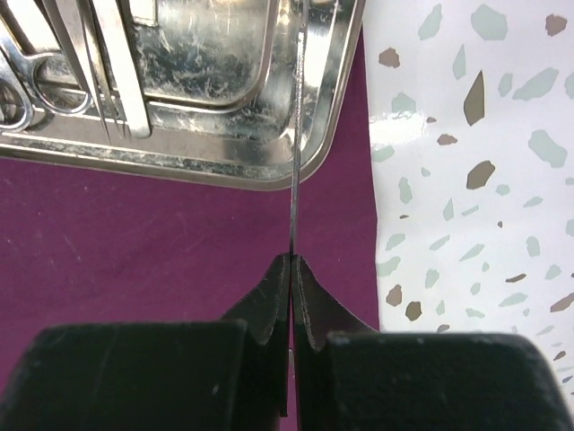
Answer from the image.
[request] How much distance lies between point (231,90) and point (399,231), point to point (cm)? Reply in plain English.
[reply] I'd say 13.1 cm.
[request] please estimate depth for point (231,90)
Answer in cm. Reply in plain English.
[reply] I'd estimate 17.2 cm.
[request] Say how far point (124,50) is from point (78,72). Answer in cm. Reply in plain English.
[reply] Straight line: 2.5 cm.
